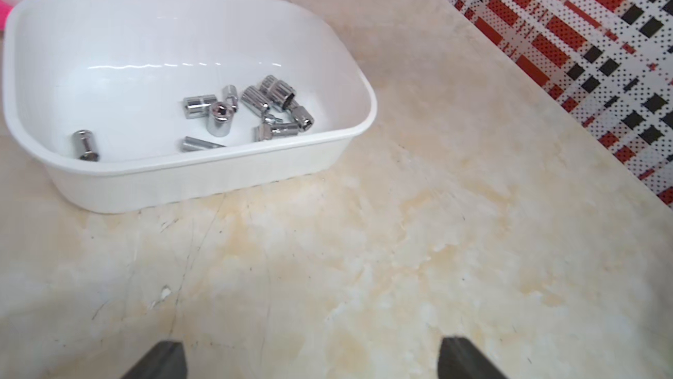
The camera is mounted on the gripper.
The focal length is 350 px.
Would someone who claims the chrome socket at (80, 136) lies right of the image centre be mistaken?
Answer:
yes
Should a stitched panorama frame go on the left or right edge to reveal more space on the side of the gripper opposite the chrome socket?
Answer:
right
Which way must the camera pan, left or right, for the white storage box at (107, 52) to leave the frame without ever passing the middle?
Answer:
right
